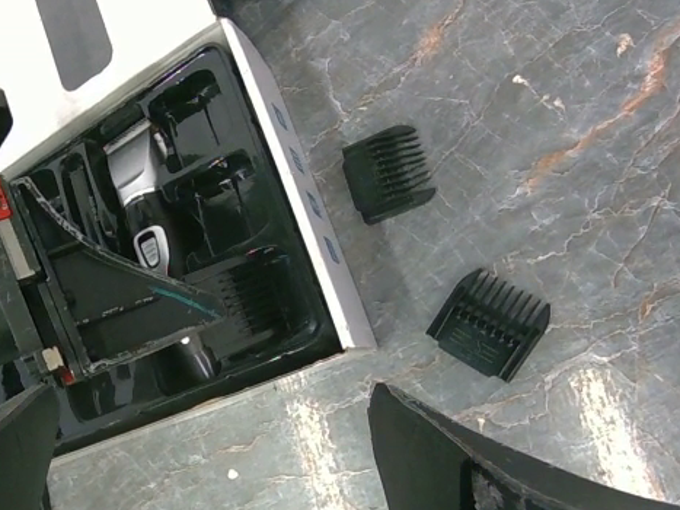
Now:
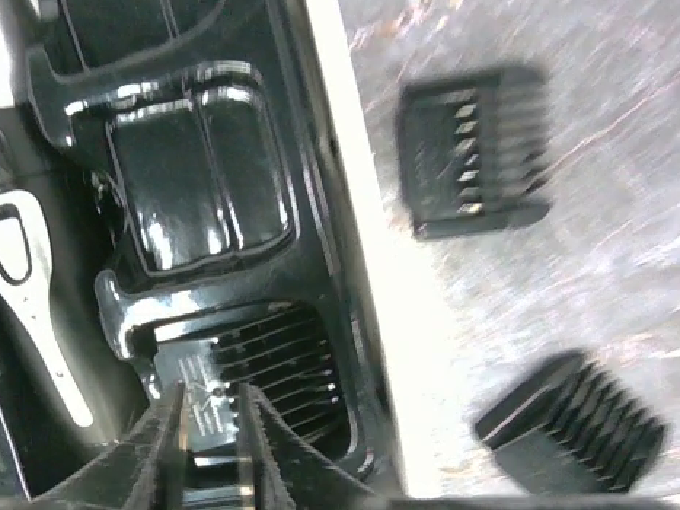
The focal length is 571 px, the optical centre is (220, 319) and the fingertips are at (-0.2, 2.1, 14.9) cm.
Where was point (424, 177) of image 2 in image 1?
[362, 191]
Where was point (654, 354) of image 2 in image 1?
[527, 262]
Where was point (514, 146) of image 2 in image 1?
[405, 163]
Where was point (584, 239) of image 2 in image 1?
[462, 204]
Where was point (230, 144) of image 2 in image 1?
[245, 193]
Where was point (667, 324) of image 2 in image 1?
[527, 242]
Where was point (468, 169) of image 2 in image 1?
[383, 180]
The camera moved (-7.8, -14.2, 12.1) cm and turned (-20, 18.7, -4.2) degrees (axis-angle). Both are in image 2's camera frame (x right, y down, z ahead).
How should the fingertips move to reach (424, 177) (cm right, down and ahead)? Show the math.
In image 1: (362, 191)
Lens distortion: small
Corrected for the turn = (362, 191) rotated by (20, -18.7, 4.2) degrees = (196, -34)
Disparity in x = 196 - 424 = -228 px
Pixels from centre = 196 - 220 = -24 px
Depth = (focal length * move right - pixels from centre * move ahead) / disparity = (571 * (-7.8) - (-24) * 12.1) / (-228) = (-4453.8 - (-290.4)) / (-228) = -4163.4 / (-228) = 18.3 cm
Right of the camera = (x - centre x) * depth / focal length = (424 - 220) * 18.3 / 571 = 6.5 cm
Down from the camera = (y - centre y) * depth / focal length = (177 - 319) * 18.3 / 571 = -4.6 cm
From the fingertips = (right, down, depth) - fingertips = (6.5, -4.6, 18.3) - (-0.2, 2.1, 14.9) = (6.7, -6.7, 3.4) cm
Is that point where the fingertips would close? no
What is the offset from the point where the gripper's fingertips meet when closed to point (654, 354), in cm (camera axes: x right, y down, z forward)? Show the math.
In image 1: (527, 262)
Lens distortion: small
Corrected for the turn = (527, 262) rotated by (20, -18.7, 4.2) degrees = (342, 79)
Disparity in x = 342 - 654 = -312 px
Pixels from centre = 342 - 220 = 122 px
Depth = (focal length * move right - pixels from centre * move ahead) / disparity = (571 * (-7.8) - 122 * 12.1) / (-312) = (-4453.8 - 1476.2) / (-312) = -5930 / (-312) = 19.0 cm
Right of the camera ~ 14.7 cm
Down from the camera ~ 1.2 cm
From the fingertips = (right, down, depth) - fingertips = (14.7, 1.2, 19.0) - (-0.2, 2.1, 14.9) = (14.9, -0.9, 4.1) cm
Is that point where the fingertips would close? no
